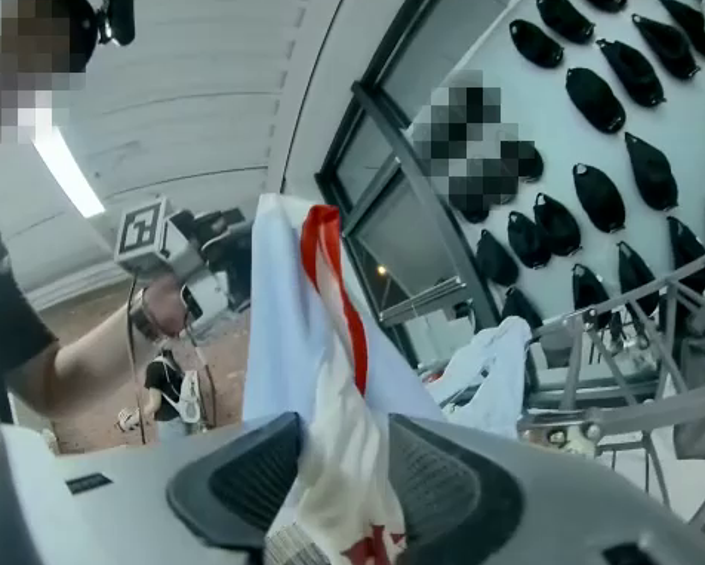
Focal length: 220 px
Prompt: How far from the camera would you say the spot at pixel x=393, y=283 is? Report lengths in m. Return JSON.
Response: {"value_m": 1.89}

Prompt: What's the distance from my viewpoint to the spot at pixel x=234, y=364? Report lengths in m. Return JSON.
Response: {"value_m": 2.18}

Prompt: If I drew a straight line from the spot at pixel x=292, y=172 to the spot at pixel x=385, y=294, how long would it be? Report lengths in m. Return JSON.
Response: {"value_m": 1.41}

